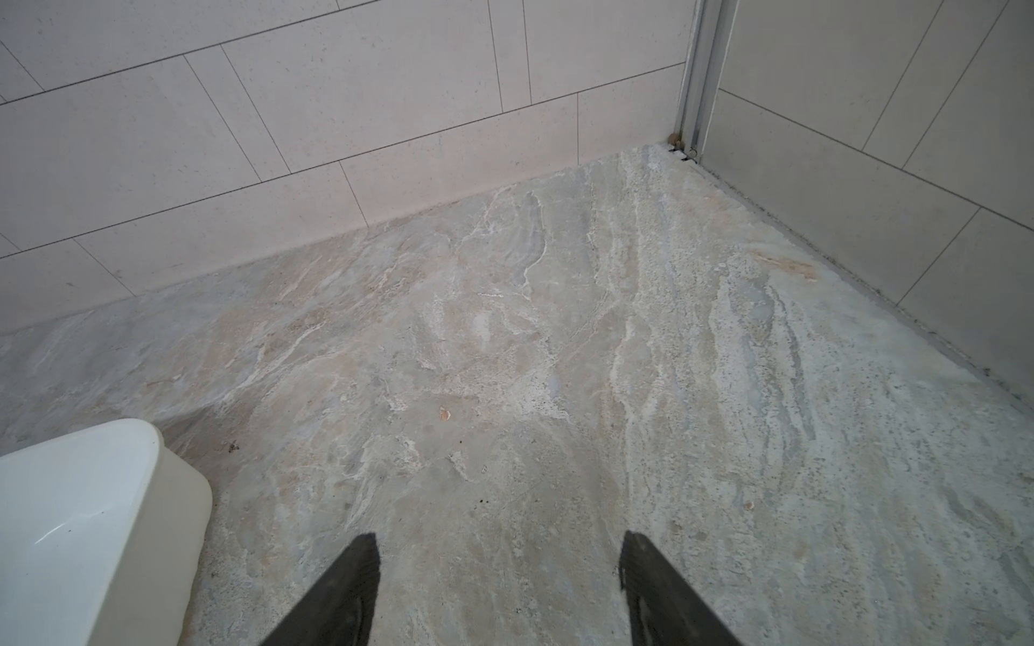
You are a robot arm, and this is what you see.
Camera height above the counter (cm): 23.2
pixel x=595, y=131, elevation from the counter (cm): 3.0
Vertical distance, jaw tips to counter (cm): 12.9
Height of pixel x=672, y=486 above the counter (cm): 0.0
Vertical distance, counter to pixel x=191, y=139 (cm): 13.4
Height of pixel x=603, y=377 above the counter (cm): 0.0
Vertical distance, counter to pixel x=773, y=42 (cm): 10.3
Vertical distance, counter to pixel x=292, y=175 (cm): 7.4
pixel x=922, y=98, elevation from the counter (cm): 9.2
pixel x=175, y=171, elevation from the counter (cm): 11.0
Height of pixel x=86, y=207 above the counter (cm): 10.2
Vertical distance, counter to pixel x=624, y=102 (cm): 5.2
